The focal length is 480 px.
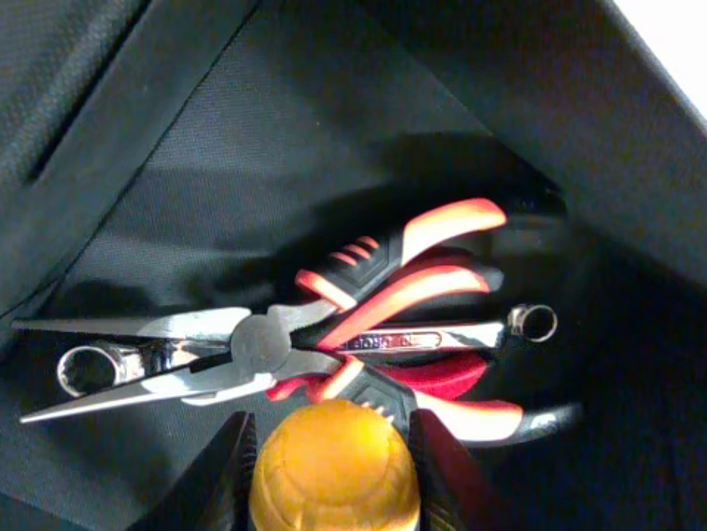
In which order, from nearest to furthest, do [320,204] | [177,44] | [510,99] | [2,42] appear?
[2,42] < [177,44] < [510,99] < [320,204]

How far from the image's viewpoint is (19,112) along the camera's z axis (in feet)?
0.20

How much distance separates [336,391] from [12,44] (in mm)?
107

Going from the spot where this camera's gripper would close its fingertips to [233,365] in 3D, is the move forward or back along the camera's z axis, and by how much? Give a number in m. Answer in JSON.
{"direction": "forward", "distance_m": 0.036}

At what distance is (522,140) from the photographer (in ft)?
0.49

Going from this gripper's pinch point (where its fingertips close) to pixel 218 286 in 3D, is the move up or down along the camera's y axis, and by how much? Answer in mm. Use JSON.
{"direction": "up", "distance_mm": 27}

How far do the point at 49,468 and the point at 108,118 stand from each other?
13.6 cm

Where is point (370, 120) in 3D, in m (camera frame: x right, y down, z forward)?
(0.005, -0.046, 0.151)

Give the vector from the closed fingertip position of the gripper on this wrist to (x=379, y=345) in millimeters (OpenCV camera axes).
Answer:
(12, -8, 59)

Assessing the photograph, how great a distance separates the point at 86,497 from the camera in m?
0.16

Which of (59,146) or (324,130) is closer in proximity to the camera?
(59,146)

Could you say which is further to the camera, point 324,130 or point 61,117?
point 324,130

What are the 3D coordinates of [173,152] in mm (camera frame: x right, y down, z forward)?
(-54, -33, 140)

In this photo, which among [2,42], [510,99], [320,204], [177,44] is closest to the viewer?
[2,42]

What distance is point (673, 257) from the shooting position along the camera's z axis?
0.14m

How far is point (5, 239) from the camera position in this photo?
0.250 ft

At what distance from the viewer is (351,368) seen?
0.14 metres

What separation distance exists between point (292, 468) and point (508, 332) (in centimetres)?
12.1

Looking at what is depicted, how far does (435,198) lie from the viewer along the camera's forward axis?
0.531 feet

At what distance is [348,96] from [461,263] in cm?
6.4

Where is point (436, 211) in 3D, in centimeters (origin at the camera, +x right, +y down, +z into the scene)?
(2.5, -1.7, 14.8)

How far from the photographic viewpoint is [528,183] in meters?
0.17

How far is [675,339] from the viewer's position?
0.17 metres

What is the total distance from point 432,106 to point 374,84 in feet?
0.07

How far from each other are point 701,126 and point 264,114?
107 mm

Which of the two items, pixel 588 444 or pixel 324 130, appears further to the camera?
pixel 588 444

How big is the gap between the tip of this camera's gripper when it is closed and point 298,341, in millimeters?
51
